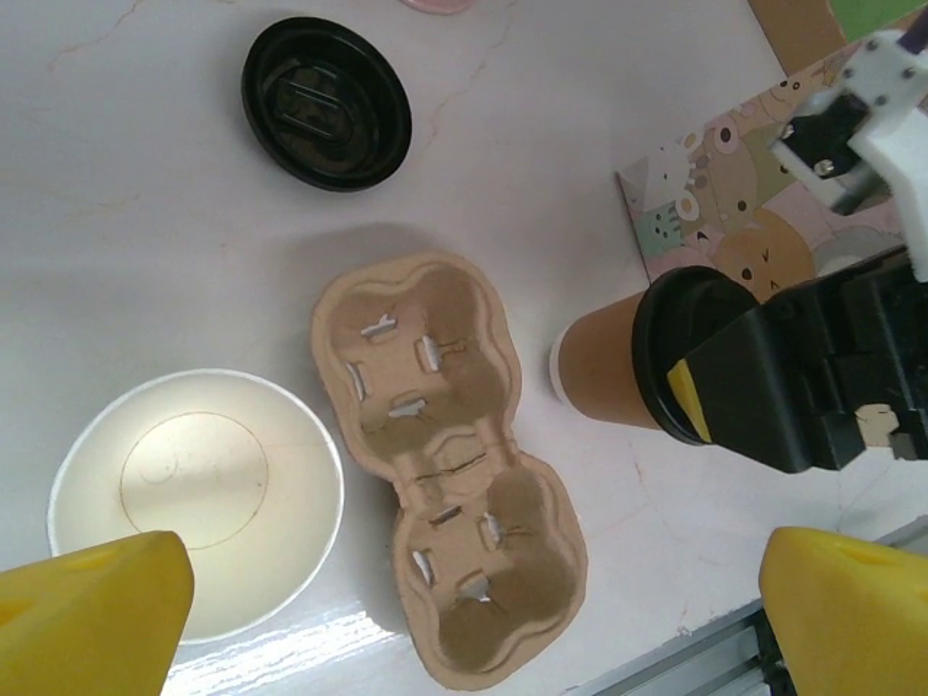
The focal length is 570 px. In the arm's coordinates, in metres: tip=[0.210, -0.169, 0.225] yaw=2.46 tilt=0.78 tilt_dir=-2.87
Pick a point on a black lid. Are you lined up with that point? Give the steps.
Black lid: pixel (326, 105)
Going straight down, the gripper lands at: (264, 485)
Offset right in the picture ≈ 0.023 m
Offset up in the picture ≈ 0.199 m
Picture right, in the arm's axes = (cos(yaw), sin(yaw)) = (cos(2.46), sin(2.46)) = (-0.777, 0.630)
Picture up, in the arm's axes = (-sin(yaw), cos(yaw)) = (-0.630, -0.777)
Move = offset right × picture right + offset up × picture up = 0.023 × (-0.777, 0.630) + 0.199 × (-0.630, -0.777) = (-0.143, -0.140) m
Goal = tip + move = (0.210, -0.169) + (-0.143, -0.140) = (0.067, -0.309) m
Length of the move = √((-0.143)² + (-0.140)²) = 0.200 m
Lined up (within 0.02 m)? 0.200 ≥ 0.02, so no
